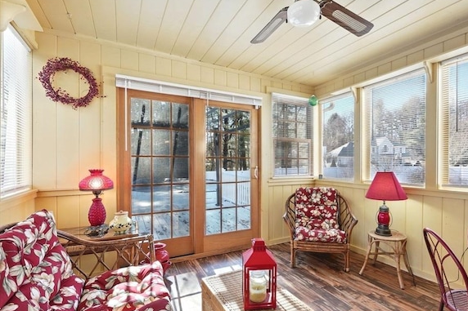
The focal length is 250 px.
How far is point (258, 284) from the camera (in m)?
1.423
